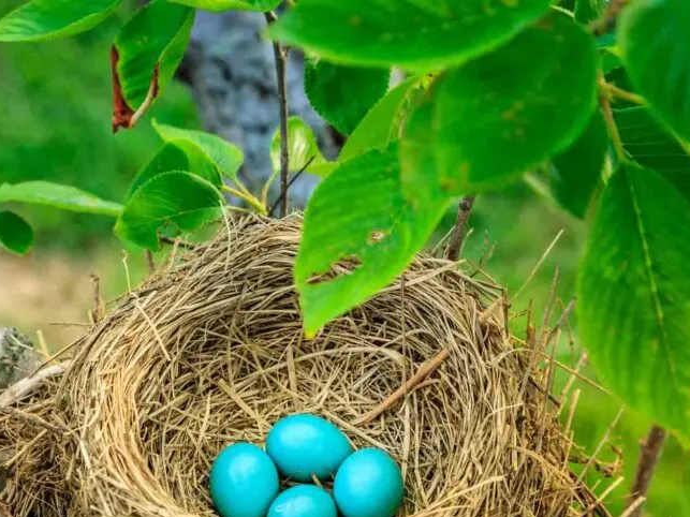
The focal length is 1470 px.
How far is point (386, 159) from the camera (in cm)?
32.2
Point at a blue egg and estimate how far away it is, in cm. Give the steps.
Location: (307, 447)
Endpoints: (267, 440), (350, 454)
Size in pixels = √((350 − 267)² + (454 − 440)²) = 84 px
True size ≈ 2.9 cm
Depth = focal length × true size / size in pixels = 1470 × 2.9 / 84 = 50.8 cm
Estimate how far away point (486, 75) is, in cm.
29.3
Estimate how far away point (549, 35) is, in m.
0.295
